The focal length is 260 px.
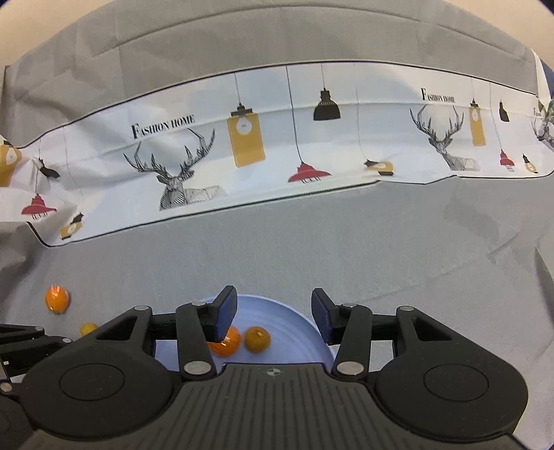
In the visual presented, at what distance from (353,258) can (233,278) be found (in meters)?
0.159

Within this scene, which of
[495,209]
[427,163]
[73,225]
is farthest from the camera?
[427,163]

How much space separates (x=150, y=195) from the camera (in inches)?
18.30

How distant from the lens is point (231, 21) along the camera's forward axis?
14.25 inches

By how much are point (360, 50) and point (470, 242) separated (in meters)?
0.422

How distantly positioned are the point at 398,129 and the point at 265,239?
40.5 centimetres

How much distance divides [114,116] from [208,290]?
0.394 metres

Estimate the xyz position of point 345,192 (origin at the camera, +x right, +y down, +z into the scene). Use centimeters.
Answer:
(11.9, -6.7, 42.7)

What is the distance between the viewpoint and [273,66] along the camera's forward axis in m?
0.422

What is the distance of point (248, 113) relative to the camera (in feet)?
1.527

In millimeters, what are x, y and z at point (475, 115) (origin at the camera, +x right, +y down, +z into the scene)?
(553, -324, 499)

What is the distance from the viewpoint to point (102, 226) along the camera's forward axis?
411 millimetres

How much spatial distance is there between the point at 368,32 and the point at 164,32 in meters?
0.412

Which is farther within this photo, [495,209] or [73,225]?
[73,225]

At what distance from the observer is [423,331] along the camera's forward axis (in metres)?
0.076

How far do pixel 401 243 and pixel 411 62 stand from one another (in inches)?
16.97

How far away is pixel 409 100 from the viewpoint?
473mm

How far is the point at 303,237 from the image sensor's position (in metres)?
0.366

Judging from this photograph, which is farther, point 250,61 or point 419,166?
point 419,166

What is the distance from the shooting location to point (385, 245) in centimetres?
34.2

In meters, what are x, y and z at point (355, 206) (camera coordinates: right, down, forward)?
(0.129, -0.041, 0.403)

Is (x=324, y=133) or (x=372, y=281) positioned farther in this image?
(x=324, y=133)

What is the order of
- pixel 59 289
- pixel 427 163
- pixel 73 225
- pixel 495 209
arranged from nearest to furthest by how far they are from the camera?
pixel 59 289 → pixel 495 209 → pixel 73 225 → pixel 427 163
